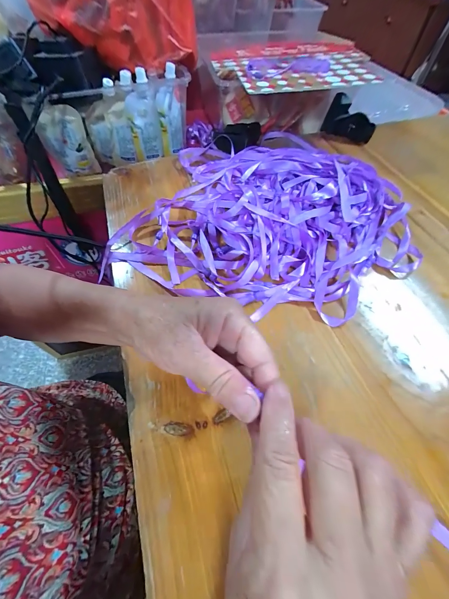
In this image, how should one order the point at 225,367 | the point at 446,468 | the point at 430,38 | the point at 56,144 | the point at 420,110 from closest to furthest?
the point at 225,367 → the point at 446,468 → the point at 56,144 → the point at 420,110 → the point at 430,38

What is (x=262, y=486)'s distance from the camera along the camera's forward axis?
0.112 metres

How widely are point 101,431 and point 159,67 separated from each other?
58.5 centimetres

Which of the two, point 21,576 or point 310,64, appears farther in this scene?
point 310,64

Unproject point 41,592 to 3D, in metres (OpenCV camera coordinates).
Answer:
(-0.132, 0.211, 0.185)

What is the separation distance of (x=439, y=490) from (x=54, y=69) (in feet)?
2.292

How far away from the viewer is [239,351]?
0.167m

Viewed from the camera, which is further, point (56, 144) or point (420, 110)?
point (420, 110)

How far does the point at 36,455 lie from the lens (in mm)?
222

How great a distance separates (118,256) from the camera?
1.135 ft

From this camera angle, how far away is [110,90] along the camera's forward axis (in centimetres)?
42.1

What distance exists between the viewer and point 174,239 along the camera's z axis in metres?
0.346

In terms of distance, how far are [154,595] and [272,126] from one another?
71.2 cm

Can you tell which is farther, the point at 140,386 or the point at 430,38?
the point at 430,38

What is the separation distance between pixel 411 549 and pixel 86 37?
727 millimetres

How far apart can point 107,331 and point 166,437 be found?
109 mm

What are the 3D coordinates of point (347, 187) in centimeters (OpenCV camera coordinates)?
(16.7, -15.1, 34.7)

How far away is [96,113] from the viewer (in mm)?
446

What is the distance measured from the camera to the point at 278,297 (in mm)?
301

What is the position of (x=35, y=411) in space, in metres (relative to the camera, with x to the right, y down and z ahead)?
(-0.177, 0.105, 0.241)

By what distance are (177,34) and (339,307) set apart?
52.7 cm

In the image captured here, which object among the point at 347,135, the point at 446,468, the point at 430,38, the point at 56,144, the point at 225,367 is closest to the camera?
the point at 225,367

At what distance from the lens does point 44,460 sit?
227 mm
